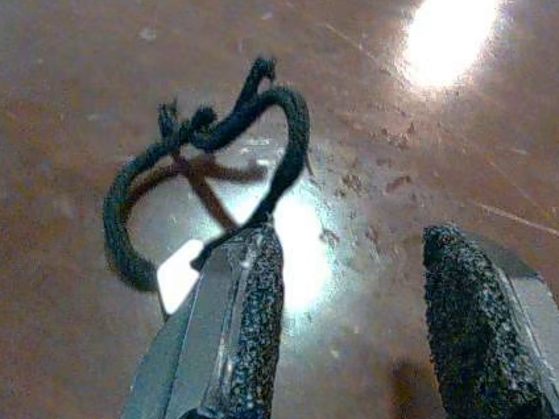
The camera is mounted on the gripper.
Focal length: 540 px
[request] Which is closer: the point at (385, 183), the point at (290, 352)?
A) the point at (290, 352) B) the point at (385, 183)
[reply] A)
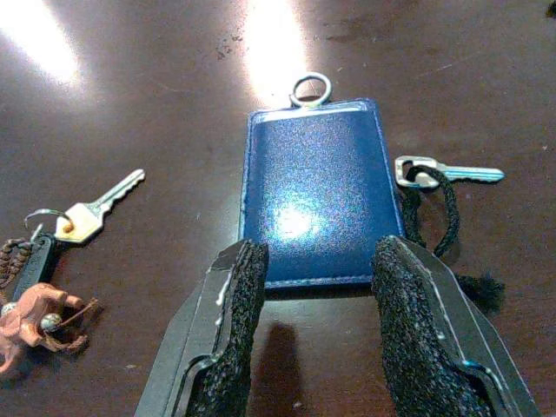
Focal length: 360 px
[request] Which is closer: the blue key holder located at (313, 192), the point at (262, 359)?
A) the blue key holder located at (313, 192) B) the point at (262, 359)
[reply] B)
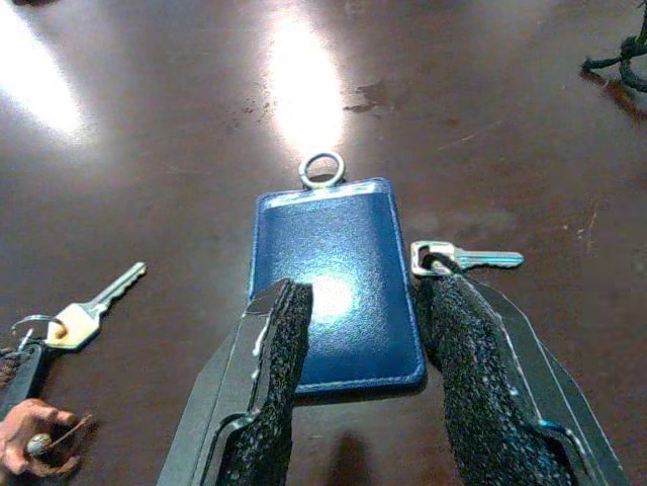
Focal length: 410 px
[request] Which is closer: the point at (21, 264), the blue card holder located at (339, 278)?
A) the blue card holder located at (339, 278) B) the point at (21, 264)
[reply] A)
